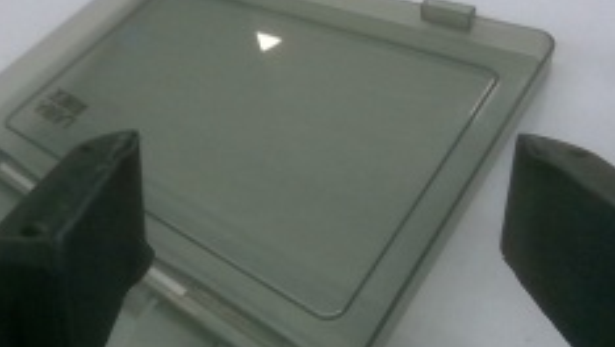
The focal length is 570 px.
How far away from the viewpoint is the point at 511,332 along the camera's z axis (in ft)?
0.542

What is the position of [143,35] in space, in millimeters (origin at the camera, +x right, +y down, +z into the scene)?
(-81, -68, 273)

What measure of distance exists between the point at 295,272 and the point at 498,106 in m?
0.090

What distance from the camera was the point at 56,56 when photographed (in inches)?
11.16

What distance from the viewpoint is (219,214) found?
209 millimetres

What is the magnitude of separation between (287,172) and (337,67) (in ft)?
0.163

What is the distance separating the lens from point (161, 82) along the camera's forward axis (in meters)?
0.252

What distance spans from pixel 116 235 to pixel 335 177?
12.7 cm

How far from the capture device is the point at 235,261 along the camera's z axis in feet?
0.647

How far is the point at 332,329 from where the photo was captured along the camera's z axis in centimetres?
17.8

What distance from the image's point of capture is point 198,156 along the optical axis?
0.739ft

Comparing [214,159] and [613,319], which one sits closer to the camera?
[613,319]

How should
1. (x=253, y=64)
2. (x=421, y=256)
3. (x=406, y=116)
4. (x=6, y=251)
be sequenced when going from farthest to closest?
(x=253, y=64) → (x=406, y=116) → (x=421, y=256) → (x=6, y=251)

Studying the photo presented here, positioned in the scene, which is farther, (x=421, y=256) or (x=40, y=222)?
(x=421, y=256)

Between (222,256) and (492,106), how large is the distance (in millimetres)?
107

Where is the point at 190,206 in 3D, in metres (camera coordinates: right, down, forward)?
(-0.044, 0.012, 0.214)

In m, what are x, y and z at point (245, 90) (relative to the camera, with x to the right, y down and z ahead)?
(-0.026, -0.035, 0.236)

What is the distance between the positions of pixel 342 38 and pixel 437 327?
121 millimetres

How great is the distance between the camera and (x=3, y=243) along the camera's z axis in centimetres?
6.4

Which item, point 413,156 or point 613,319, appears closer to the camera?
point 613,319

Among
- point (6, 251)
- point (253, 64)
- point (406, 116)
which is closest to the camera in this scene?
point (6, 251)

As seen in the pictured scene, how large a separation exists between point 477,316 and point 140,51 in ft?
0.621

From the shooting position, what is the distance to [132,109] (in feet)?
0.813
